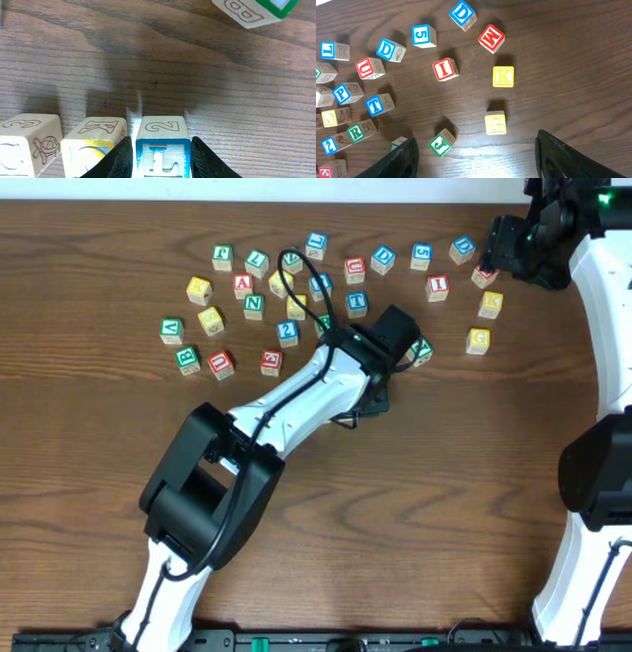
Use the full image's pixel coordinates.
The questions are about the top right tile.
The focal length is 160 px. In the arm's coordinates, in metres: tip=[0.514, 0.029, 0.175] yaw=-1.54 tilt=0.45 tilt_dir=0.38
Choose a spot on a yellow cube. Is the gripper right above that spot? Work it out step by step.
Yellow cube: at (330, 117)
Spot straight below the gripper: (490, 107)
Offset right in the picture ~ -0.292 m
Offset up in the picture ~ -0.023 m
Picture right, in the arm's axes = (cos(yaw), sin(yaw)) = (cos(-1.54), sin(-1.54)) = (0.031, -1.000)
Picture up, in the arm's axes = (-sin(yaw), cos(yaw)) = (1.000, 0.031)
Move = offset right * picture right + offset up * picture up = -0.292 * (0.031, -1.000) + (-0.023) * (1.000, 0.031) = (-0.032, 0.291) m
New position = tip + move = (0.514, 0.029) + (-0.032, 0.291) = (0.482, 0.320) m
Length of the move = sqrt((-0.032)**2 + 0.291**2) = 0.293 m
Lined up (within 0.02 m)? 0.293 >= 0.02, so no
